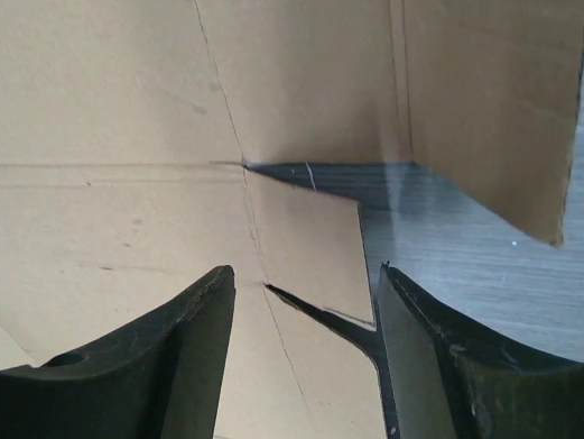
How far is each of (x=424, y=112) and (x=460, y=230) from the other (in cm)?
4.7

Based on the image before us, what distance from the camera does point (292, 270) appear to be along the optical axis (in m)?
0.195

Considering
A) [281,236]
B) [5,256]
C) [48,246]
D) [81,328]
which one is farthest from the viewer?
[81,328]

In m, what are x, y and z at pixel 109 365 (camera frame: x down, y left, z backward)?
(0.023, 0.029, -0.070)

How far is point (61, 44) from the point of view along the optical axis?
16.6cm

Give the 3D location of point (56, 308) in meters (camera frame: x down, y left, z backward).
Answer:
(0.059, 0.157, -0.298)

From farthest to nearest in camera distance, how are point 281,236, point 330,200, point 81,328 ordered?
point 81,328 > point 281,236 > point 330,200

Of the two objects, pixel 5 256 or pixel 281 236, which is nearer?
pixel 281 236

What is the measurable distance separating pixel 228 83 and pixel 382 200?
6.7 centimetres

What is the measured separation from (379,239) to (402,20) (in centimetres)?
7.9

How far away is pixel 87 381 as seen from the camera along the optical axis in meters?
0.055

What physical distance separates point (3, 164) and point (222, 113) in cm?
13.5

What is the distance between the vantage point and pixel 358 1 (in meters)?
0.121

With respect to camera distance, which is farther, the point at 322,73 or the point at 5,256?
the point at 5,256

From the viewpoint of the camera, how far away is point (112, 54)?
0.160 meters

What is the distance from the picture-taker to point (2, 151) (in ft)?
0.710

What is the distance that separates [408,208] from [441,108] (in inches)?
1.64

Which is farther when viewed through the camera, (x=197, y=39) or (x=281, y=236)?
(x=281, y=236)

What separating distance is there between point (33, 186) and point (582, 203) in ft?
0.785

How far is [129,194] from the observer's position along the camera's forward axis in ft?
0.666

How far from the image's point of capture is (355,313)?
19.8 centimetres

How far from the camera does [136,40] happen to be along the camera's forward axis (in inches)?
6.05

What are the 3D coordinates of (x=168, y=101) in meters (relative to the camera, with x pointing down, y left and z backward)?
(-0.044, 0.045, -0.164)
